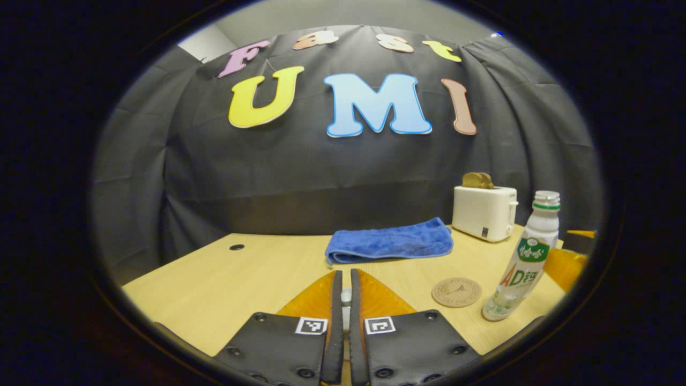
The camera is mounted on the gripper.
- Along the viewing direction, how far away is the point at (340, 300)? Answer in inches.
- Roughly 3.4 inches
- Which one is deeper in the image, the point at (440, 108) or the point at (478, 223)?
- The point at (440, 108)
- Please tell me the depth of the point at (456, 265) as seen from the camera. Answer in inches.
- Roughly 12.9 inches
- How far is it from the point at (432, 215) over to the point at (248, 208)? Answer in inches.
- Roughly 31.2 inches
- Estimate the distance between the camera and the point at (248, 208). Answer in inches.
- Roughly 26.1 inches
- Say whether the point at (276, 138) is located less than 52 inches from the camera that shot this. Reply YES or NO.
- YES
